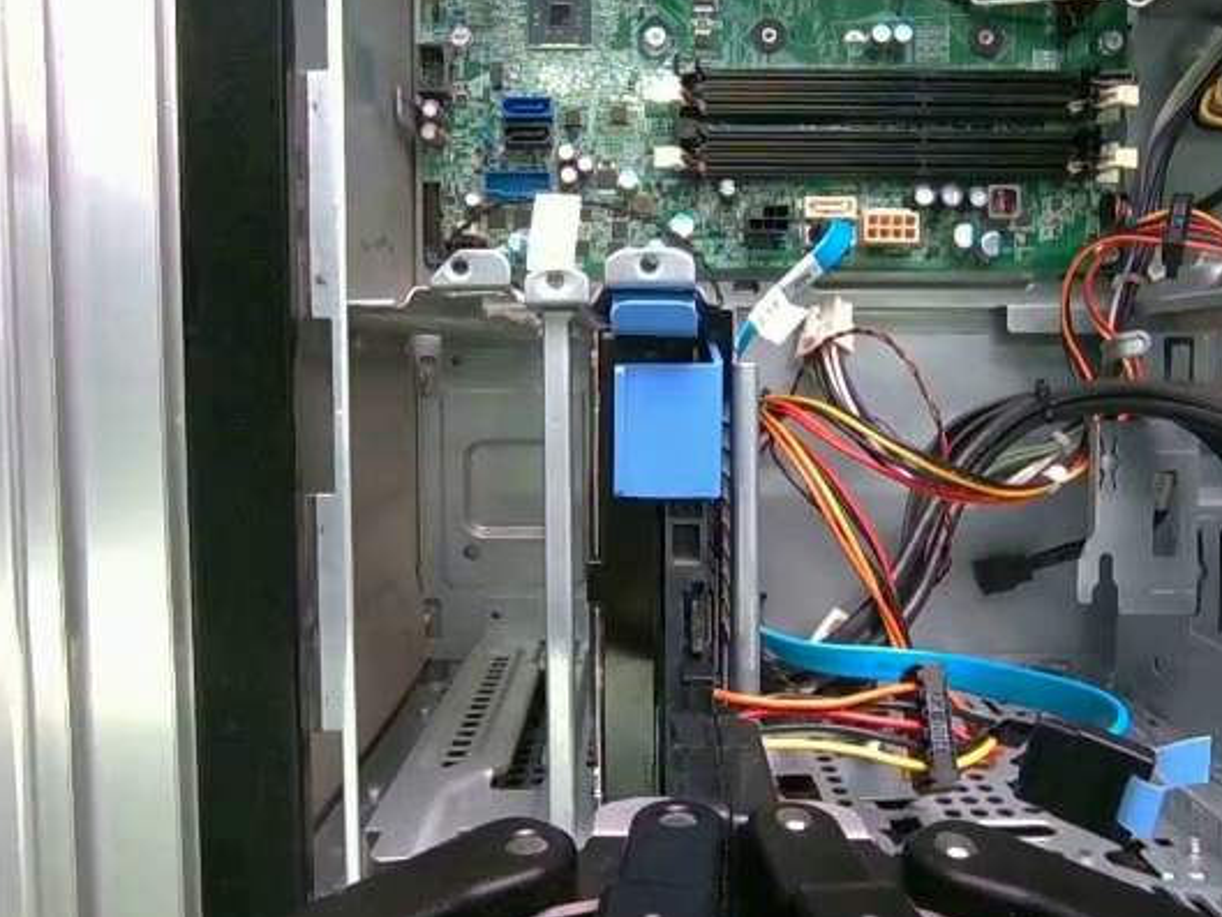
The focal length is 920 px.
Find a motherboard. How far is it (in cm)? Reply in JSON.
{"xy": [719, 42], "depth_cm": 31.5}
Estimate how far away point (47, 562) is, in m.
0.335
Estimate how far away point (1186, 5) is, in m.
0.320
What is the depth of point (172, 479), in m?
0.334
